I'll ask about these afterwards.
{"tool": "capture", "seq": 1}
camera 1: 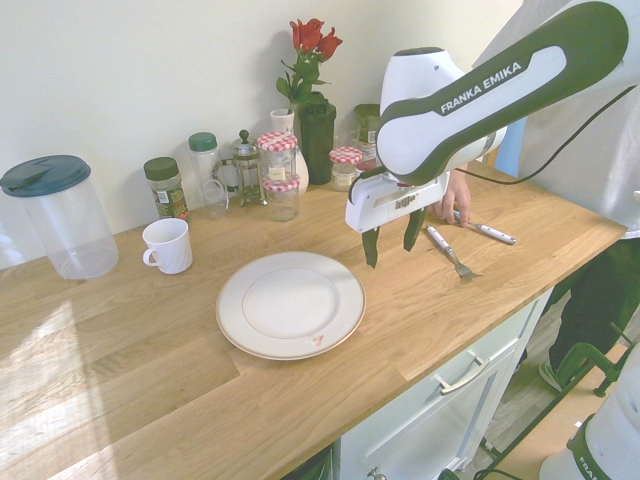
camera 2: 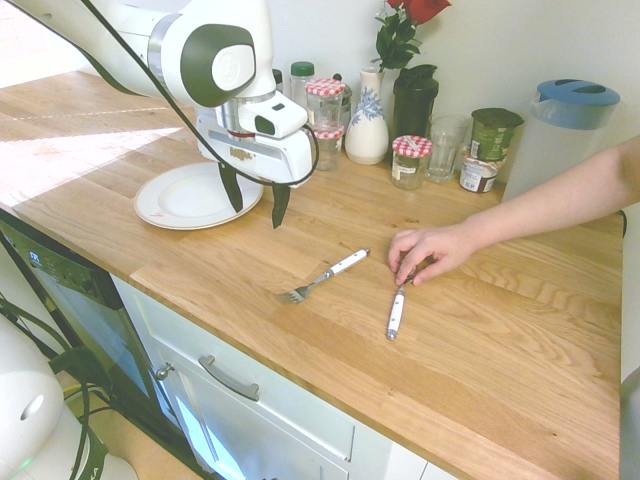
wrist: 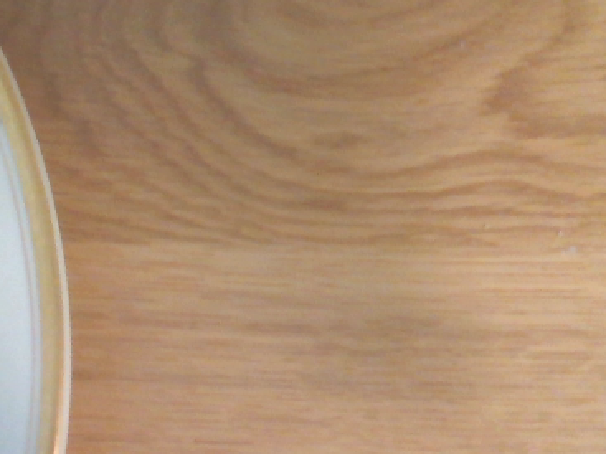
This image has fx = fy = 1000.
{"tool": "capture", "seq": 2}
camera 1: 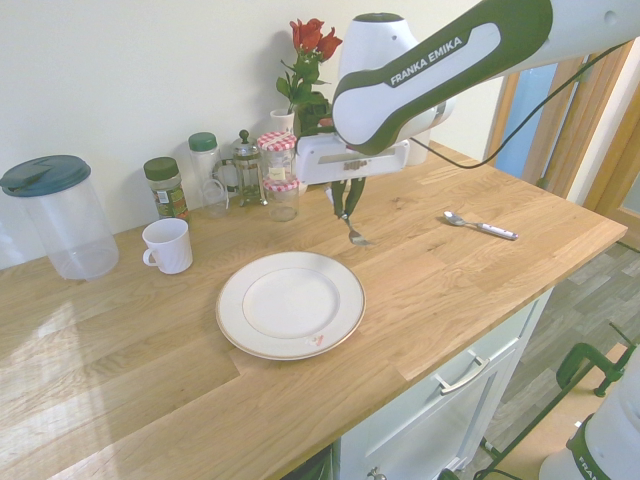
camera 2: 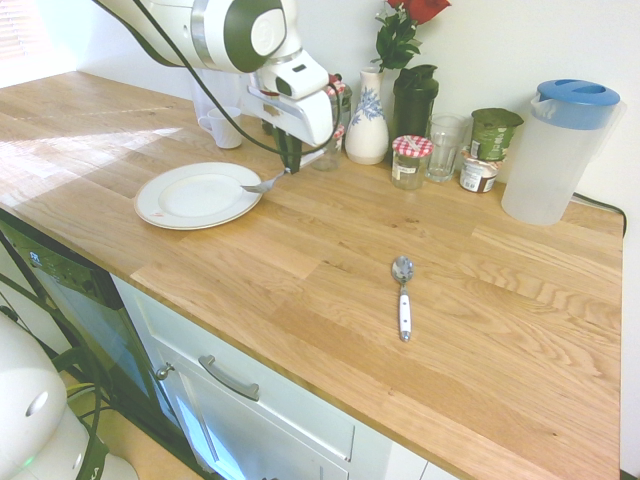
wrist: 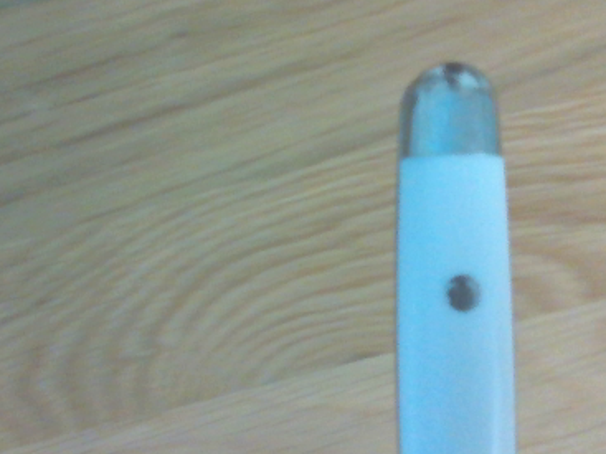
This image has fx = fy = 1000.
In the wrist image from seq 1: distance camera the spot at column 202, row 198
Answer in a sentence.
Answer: The spot at column 202, row 198 lies at roughly 7.4 inches from the camera.
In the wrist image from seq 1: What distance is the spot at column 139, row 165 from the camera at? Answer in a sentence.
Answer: The camera sees the spot at column 139, row 165 at a depth of 7.4 inches.
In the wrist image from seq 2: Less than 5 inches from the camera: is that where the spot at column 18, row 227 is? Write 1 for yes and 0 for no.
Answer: 0
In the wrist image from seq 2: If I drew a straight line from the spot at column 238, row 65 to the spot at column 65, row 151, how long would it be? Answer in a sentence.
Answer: distance from the spot at column 238, row 65 to the spot at column 65, row 151 is roughly 1.8 inches
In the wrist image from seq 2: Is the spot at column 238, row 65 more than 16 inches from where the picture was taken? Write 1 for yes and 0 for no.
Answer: 0
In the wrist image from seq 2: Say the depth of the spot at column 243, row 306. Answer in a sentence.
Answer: The range from the camera to the spot at column 243, row 306 is 9.1 inches.
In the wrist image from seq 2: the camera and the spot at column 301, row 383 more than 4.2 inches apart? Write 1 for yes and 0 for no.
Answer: 1
